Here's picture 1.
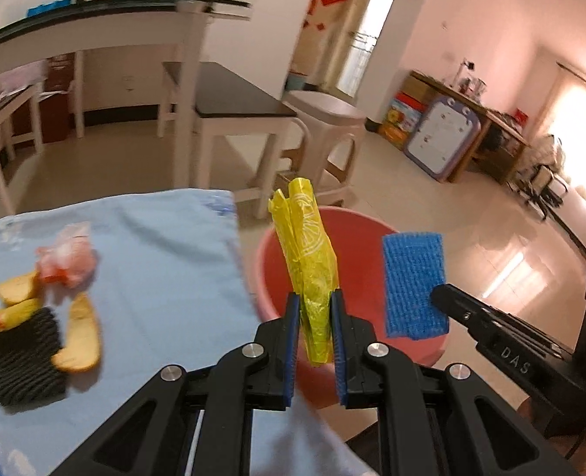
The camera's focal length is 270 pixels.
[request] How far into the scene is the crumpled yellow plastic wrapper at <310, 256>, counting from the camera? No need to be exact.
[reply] approx. 13 cm
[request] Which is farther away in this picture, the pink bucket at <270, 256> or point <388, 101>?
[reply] point <388, 101>
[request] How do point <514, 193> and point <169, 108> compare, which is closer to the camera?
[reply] point <169, 108>
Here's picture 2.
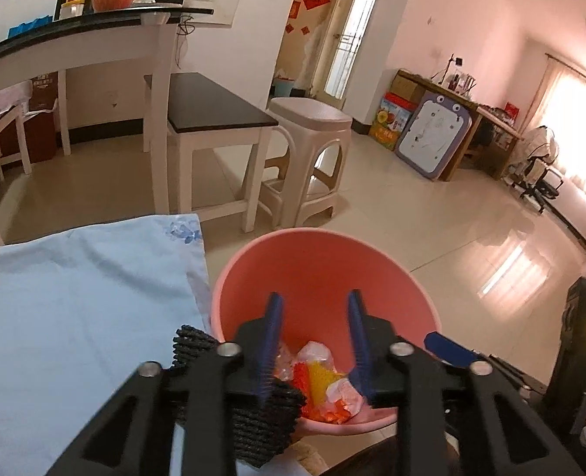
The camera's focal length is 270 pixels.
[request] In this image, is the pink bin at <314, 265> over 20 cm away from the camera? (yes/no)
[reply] yes
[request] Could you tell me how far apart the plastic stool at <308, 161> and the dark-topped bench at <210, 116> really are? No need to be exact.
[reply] approx. 38 cm
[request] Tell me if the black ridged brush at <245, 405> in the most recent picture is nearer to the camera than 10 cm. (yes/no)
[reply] yes
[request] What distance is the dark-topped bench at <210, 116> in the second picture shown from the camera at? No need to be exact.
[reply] approx. 70 cm
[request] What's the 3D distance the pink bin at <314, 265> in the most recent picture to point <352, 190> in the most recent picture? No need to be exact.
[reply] approx. 127 cm
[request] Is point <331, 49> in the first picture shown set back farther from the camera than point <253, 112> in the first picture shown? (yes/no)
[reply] yes
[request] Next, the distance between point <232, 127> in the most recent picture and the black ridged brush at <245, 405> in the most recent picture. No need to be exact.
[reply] approx. 74 cm
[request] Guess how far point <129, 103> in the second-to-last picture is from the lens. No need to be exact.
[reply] approx. 135 cm
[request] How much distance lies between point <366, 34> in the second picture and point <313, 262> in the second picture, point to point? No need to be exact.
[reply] approx. 267 cm
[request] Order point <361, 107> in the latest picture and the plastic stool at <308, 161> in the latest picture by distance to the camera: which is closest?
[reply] the plastic stool at <308, 161> in the latest picture
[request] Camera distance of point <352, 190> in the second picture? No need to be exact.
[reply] approx. 151 cm
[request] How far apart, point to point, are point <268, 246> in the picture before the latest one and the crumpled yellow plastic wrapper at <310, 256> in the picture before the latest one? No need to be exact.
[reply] approx. 14 cm
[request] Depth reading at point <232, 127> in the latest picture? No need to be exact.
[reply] approx. 69 cm
